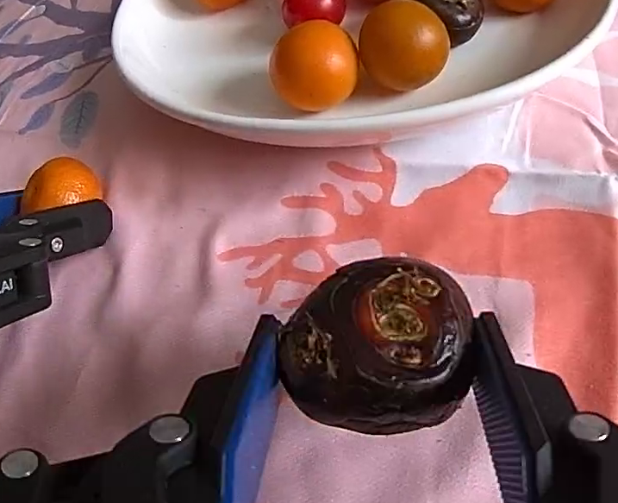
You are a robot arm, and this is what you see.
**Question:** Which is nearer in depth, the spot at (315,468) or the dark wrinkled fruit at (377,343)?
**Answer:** The dark wrinkled fruit at (377,343).

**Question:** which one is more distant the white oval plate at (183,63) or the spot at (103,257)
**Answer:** The white oval plate at (183,63).

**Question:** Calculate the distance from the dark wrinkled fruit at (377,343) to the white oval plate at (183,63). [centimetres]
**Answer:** 19.6 centimetres.

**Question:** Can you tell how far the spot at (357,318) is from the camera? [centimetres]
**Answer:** 11.1 centimetres.

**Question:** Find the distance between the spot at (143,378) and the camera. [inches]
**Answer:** 6.9 inches.

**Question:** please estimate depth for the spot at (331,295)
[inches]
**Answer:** 4.6 inches.

